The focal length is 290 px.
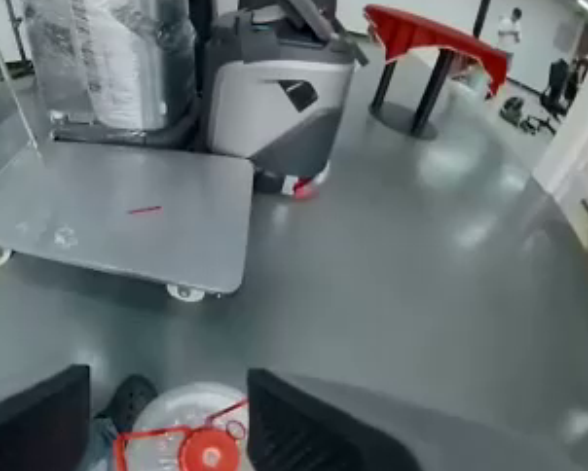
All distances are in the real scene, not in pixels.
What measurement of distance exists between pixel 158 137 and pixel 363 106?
1772 millimetres

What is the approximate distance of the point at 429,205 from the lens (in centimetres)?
164.0

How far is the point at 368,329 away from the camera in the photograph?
3.413 feet

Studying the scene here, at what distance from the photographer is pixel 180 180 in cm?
101.3

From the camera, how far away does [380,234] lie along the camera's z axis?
1.377 m

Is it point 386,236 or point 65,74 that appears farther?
point 386,236

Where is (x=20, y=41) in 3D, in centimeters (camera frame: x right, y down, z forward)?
(-217.9, -179.2, 151.4)

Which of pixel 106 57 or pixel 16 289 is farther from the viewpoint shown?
pixel 106 57

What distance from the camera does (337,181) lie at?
156.5 cm

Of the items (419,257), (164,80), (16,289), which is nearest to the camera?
(16,289)

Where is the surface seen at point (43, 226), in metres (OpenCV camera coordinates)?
(-0.779, -0.026, 0.706)

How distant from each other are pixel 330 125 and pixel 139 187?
74.6cm

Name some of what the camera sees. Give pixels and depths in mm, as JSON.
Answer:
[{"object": "grey machine", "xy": [291, 94], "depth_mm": 1019}, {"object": "plastic-wrapped load", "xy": [108, 16], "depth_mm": 758}, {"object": "cart", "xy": [123, 211], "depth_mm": 844}]

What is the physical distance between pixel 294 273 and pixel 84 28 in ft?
3.993

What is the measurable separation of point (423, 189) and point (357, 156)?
0.407m

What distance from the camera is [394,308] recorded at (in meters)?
1.134

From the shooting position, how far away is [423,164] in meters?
1.932

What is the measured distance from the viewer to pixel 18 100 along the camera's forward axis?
0.759 metres
